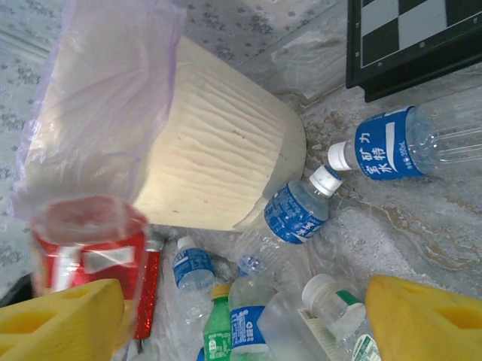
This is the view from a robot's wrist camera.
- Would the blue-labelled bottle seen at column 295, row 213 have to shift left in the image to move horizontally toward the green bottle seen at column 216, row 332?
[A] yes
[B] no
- A
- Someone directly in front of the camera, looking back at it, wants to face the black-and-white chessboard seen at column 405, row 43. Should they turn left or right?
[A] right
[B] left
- B
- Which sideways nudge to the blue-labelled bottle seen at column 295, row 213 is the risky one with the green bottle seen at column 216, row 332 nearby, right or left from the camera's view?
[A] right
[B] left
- B
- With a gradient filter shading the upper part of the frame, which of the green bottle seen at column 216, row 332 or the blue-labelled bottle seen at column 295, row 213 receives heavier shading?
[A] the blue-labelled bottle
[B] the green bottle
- A
